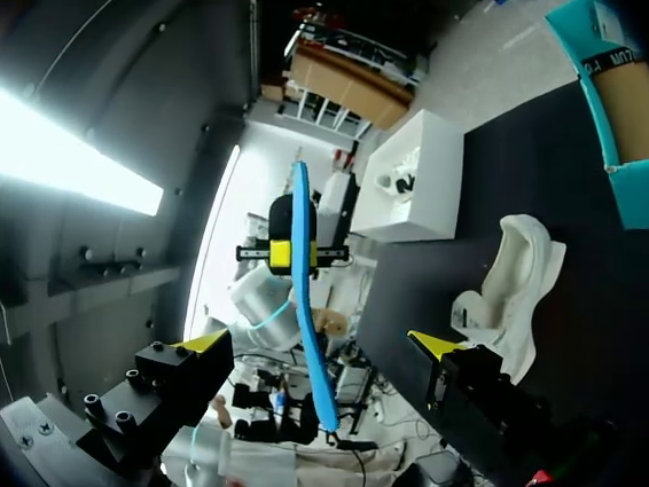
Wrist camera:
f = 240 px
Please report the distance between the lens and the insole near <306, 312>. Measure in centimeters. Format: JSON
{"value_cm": 17.8}
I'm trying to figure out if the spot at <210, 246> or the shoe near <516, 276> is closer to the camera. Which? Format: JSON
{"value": "shoe near <516, 276>"}
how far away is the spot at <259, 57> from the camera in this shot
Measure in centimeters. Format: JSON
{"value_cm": 338.8}
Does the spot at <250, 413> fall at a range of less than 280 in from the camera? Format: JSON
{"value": true}
